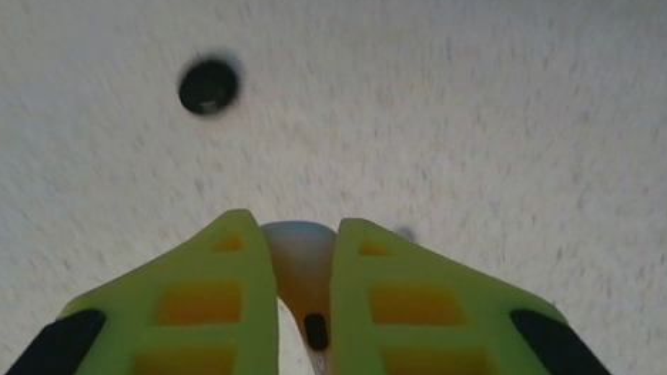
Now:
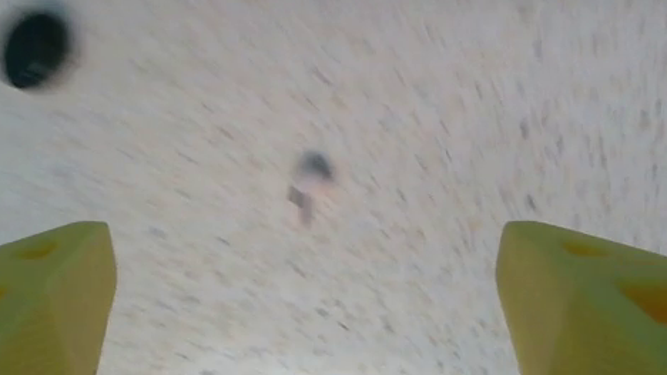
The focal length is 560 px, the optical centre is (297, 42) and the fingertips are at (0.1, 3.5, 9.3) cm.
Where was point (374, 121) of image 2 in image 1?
[455, 219]
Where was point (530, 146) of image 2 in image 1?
[561, 267]
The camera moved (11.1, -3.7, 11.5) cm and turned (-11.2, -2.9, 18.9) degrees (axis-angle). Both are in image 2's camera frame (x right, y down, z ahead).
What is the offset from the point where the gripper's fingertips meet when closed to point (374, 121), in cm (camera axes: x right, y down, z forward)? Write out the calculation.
In image 1: (455, 219)
Lens distortion: small
Corrected for the turn = (455, 219) rotated by (11.2, 2.9, -18.9) degrees = (511, 45)
Shift in x = 511 - 374 = 137 px
Pixels from centre = 511 - 297 = 214 px
Depth = (focal length × move right - pixels from centre × move ahead) / shift = (560 × 11.1 - 214 × 11.5) / 137 = (6216 - 2461) / 137 = 3755 / 137 = 27.4 cm
Right of the camera = (x - centre x) × depth / focal length = (374 - 297) × 27.4 / 560 = 3.8 cm
Down from the camera = (y - centre y) × depth / focal length = (121 - 42) × 27.4 / 560 = 3.9 cm
From the fingertips = (right, down, depth) - fingertips = (3.8, 3.9, 27.4) - (0.1, 3.5, 9.3) = (3.7, 0.4, 18.1) cm
Between the fingers? no
